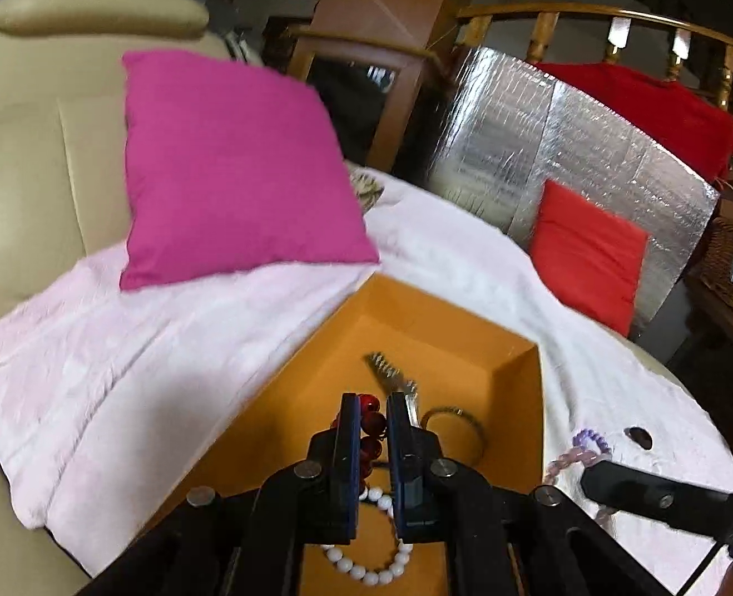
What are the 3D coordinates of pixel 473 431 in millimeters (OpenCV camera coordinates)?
(98, 121, 286)

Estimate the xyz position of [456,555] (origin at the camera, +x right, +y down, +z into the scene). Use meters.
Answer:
(0.017, 0.048, 0.049)

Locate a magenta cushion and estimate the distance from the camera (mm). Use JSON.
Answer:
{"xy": [229, 166], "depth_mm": 369}

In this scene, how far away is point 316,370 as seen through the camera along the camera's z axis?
0.299 metres

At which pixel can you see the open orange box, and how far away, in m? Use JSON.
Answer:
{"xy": [280, 422], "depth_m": 0.243}

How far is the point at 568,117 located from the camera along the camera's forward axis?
0.825 m

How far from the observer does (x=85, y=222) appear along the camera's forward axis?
30.7 cm

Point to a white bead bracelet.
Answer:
(374, 562)

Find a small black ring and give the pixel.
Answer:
(639, 436)

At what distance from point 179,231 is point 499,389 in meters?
0.390

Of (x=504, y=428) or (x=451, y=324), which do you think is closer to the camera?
(x=504, y=428)

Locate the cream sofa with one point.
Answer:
(18, 155)

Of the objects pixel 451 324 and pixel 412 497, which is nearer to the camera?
pixel 412 497

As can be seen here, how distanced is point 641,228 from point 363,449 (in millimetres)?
1211

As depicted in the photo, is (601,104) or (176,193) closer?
(176,193)

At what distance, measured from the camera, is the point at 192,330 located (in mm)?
302

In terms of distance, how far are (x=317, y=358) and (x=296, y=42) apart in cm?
100.9

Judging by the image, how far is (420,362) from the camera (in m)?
0.353

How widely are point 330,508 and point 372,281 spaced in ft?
1.007

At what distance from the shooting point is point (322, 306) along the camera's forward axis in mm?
406

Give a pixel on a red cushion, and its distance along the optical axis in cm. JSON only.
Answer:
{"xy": [585, 255], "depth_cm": 83.1}

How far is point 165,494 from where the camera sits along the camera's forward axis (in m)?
0.174

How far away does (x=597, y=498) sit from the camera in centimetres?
9.3
